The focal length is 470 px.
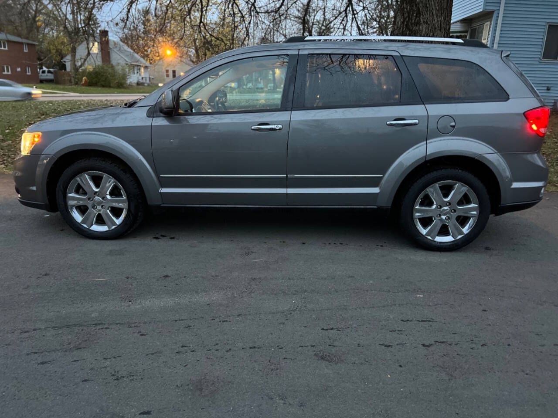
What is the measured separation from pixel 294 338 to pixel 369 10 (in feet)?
32.9

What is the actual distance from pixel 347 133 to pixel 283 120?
23.8 inches

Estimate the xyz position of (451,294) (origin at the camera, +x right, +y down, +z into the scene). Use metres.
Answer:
(1.35, 0.67, 3.71)

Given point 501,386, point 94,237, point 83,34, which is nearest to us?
point 501,386

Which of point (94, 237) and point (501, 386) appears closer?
point (501, 386)

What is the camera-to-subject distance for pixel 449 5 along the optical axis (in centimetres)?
758

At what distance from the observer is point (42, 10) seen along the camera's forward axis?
1546 cm

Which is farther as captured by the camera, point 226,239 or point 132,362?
point 226,239

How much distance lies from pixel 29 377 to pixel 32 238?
8.25ft

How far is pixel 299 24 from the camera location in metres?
11.7

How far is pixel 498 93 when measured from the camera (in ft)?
14.2

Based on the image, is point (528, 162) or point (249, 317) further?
point (528, 162)

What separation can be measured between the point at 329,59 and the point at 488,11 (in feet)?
49.7

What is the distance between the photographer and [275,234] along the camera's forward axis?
5051 millimetres

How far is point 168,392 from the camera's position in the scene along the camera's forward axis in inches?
99.7

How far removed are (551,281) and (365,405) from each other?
8.03ft

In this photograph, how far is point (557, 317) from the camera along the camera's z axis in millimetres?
3408

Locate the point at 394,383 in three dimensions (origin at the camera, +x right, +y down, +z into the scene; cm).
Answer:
(64, 97, 263)

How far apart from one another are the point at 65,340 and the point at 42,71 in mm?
71685

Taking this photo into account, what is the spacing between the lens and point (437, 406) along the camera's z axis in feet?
8.06

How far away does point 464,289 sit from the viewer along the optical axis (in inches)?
150

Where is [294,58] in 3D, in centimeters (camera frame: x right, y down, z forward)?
(14, -144, 450)

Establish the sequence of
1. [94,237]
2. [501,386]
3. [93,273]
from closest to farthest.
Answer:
[501,386]
[93,273]
[94,237]
